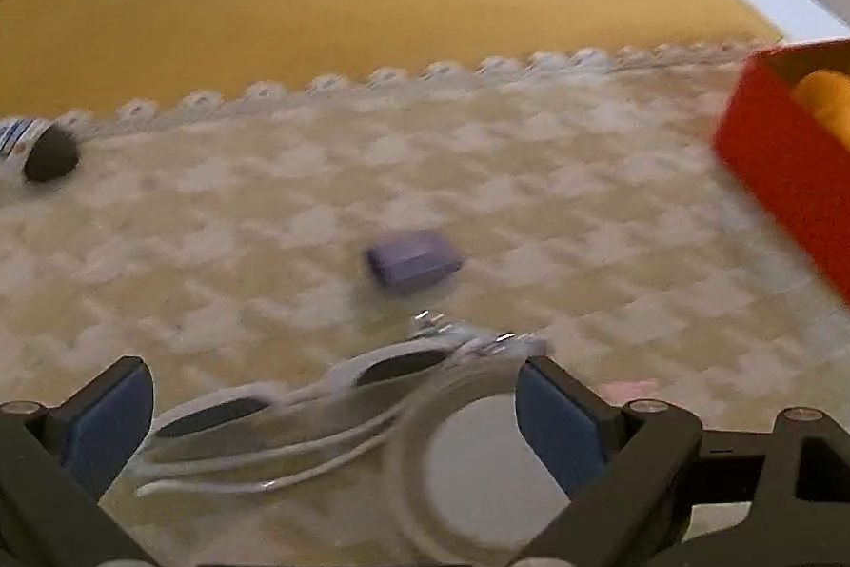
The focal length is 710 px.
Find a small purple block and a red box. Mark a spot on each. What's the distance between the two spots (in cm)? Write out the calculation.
Small purple block: at (408, 261), depth ≈ 28.1 cm
Red box: at (831, 201), depth ≈ 29.2 cm
Offset in the image plane ≈ 21.9 cm
Depth offset = 29.2 − 28.1 = 1.1 cm
Distance = √(offset in the image plane² + depth offset²) = √(21.9² + 1.1²) = 21.9 cm
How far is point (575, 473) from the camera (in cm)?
11.0
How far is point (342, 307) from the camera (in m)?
0.28
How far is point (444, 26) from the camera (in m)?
0.45
